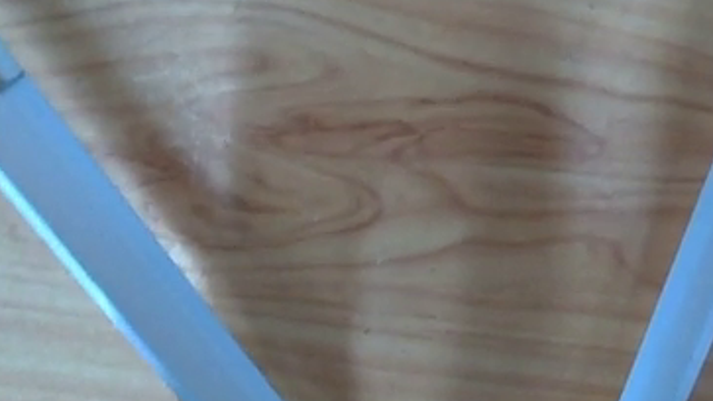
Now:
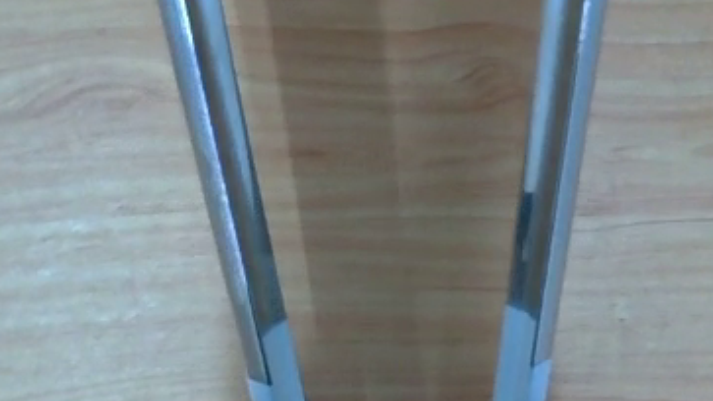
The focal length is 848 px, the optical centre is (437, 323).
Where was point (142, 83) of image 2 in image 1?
out of view
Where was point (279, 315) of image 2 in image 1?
moved
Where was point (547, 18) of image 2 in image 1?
out of view
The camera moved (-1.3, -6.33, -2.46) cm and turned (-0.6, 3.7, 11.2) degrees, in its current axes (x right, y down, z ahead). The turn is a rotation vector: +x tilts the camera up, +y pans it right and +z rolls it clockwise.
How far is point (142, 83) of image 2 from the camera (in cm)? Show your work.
In image 1: out of view, so can't triangulate
Depth by eye ≈ 12.6 cm
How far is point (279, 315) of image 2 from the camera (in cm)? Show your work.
In image 1: it moved, so can't triangulate
Depth by eye ≈ 12.6 cm
